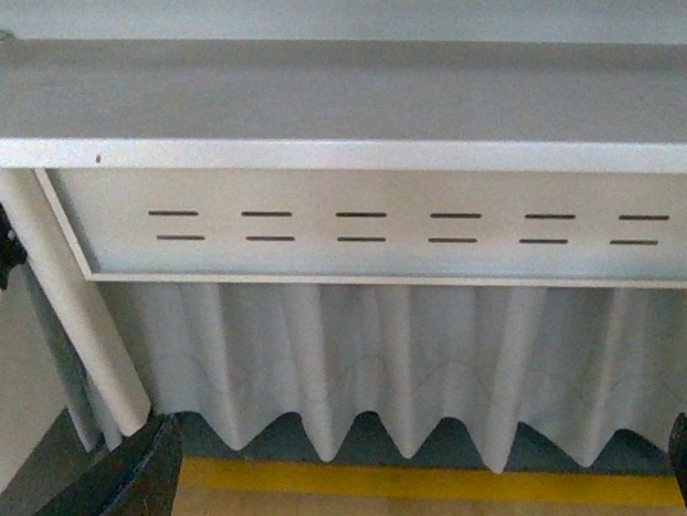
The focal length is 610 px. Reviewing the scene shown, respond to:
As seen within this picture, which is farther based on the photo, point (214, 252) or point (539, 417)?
point (539, 417)

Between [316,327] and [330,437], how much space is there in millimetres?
170

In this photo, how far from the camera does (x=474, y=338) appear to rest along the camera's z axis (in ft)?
2.287

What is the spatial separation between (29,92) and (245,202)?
18.4 cm

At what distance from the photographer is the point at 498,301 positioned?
640 mm

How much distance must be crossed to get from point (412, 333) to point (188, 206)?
0.286 m

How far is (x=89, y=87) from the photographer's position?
1.529 ft

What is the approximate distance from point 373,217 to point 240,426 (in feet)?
1.215

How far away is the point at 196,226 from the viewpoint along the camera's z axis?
0.572 m

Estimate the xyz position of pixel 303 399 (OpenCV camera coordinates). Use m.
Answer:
(-0.050, 0.176, 0.752)

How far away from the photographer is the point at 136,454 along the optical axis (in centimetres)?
8.6

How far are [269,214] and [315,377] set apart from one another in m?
0.237

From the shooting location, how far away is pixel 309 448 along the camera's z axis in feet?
2.707

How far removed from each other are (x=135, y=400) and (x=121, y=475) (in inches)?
26.11

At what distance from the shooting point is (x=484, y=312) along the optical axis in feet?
2.178

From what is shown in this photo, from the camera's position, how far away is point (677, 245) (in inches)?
21.70

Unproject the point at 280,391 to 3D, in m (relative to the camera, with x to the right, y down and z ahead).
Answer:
(-0.082, 0.174, 0.788)

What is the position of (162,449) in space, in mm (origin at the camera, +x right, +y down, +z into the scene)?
(-27, 29, 91)

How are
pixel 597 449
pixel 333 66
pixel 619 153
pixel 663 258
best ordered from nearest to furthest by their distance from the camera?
pixel 619 153
pixel 333 66
pixel 663 258
pixel 597 449

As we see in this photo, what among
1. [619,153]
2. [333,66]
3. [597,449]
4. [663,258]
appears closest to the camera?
[619,153]

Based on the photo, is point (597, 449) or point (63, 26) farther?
point (597, 449)

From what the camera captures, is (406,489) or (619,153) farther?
(406,489)

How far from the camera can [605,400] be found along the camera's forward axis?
0.711 meters
